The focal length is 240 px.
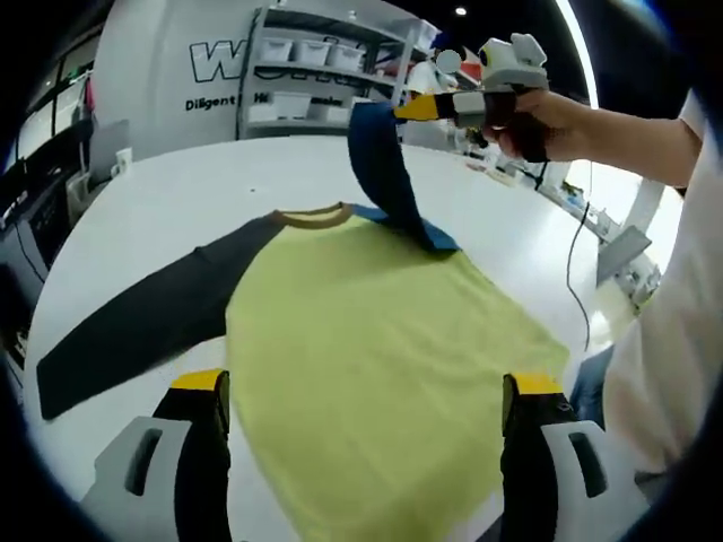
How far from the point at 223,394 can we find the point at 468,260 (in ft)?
1.190

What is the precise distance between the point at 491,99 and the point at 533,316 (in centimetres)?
30.1

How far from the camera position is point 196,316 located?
0.190 m

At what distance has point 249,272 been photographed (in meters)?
0.250

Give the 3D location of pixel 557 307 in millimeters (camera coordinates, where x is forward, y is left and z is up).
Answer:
(327, -344, -67)

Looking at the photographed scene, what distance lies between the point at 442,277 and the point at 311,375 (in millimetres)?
219

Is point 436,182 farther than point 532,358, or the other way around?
point 436,182

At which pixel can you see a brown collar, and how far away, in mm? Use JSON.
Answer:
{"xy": [311, 216], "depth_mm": 370}

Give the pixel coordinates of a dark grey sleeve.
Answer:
[136, 328]

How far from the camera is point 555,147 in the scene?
0.177 m

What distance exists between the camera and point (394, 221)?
15.11 inches

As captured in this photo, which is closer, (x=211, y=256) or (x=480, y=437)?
(x=480, y=437)

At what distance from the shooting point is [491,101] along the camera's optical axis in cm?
17.3

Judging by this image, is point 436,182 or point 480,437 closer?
point 480,437

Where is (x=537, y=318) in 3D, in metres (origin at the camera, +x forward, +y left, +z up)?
(0.292, -0.260, -0.074)

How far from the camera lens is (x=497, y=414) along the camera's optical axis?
0.174 meters

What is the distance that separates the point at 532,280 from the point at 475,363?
264mm

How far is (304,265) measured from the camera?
0.279 metres

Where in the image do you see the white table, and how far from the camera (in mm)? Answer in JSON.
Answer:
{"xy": [203, 186], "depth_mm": 407}

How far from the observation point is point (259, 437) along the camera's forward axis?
0.130 meters
